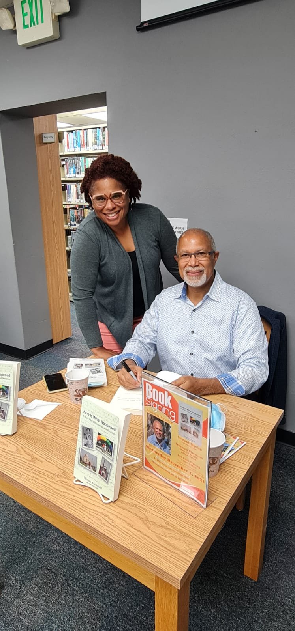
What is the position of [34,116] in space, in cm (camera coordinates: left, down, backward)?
(102, -180, -355)

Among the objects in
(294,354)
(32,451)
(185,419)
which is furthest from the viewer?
(294,354)

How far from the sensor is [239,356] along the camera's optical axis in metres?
1.58

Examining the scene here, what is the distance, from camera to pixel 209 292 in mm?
1616

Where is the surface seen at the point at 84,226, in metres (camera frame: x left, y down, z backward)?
(0.29, -0.42, -1.84)

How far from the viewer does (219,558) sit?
5.53 ft

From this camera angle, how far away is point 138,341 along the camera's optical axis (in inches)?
69.9

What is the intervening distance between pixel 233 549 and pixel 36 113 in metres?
3.48

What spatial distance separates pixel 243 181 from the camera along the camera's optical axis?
7.22 feet

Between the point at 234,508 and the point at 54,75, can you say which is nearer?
the point at 234,508

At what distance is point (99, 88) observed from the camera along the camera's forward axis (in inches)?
103

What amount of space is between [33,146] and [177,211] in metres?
1.88

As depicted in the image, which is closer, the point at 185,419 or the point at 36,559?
the point at 185,419

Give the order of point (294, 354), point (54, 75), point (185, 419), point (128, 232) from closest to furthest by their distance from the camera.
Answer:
1. point (185, 419)
2. point (128, 232)
3. point (294, 354)
4. point (54, 75)

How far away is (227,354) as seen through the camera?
1630mm

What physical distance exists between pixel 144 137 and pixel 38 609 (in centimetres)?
251

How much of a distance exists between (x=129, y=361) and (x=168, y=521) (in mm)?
790

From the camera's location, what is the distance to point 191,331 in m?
1.64

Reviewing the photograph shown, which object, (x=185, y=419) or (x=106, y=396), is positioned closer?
(x=185, y=419)

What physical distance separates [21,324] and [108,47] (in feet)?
7.85

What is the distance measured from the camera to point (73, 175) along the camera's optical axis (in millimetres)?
5562

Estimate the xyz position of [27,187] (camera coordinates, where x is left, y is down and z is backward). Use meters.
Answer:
(1.11, -1.18, -3.62)

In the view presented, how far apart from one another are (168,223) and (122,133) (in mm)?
940
